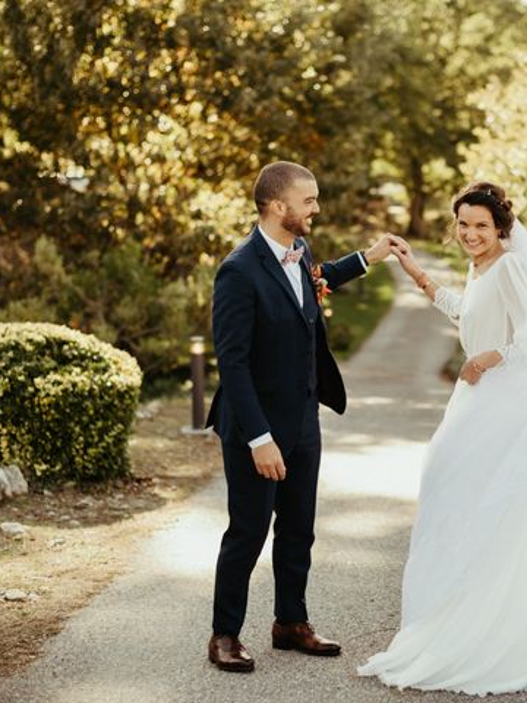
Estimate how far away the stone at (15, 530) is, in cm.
746.9
